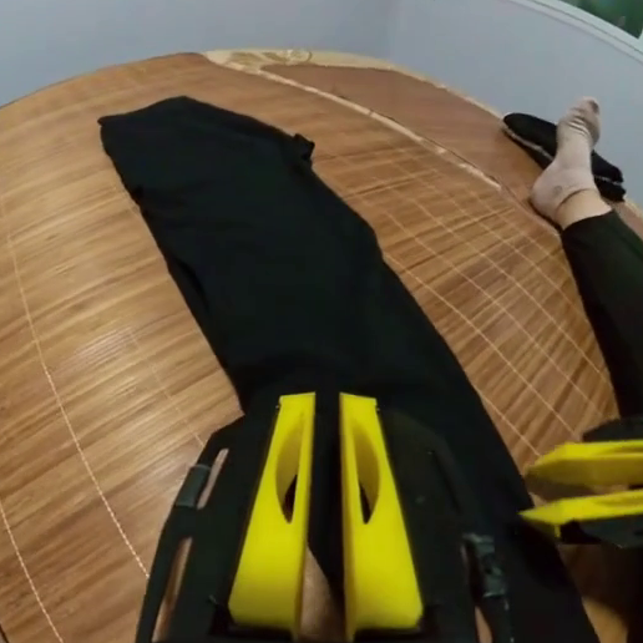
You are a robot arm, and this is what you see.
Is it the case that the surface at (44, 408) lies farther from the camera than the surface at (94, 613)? yes
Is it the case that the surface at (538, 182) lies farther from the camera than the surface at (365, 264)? yes
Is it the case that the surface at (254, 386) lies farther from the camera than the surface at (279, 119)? no
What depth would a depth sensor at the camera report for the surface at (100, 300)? approx. 11.2 inches
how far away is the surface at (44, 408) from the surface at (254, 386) approx. 6.4 inches
